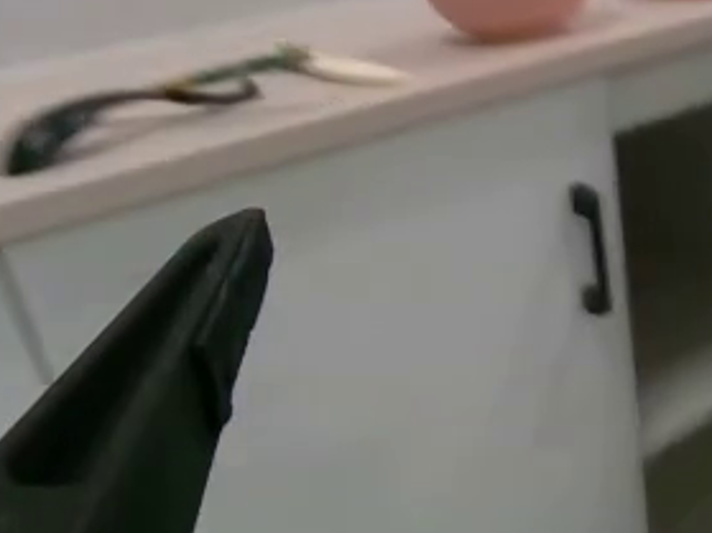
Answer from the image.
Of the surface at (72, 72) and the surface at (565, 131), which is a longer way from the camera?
The surface at (72, 72)
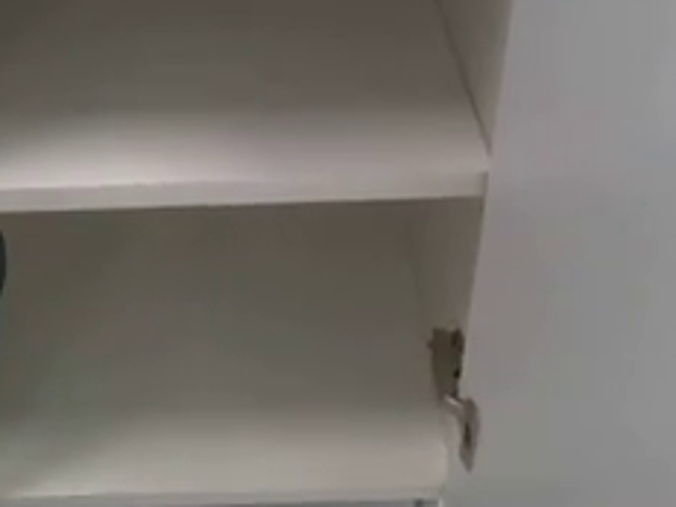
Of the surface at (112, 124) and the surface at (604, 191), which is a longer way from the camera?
The surface at (112, 124)
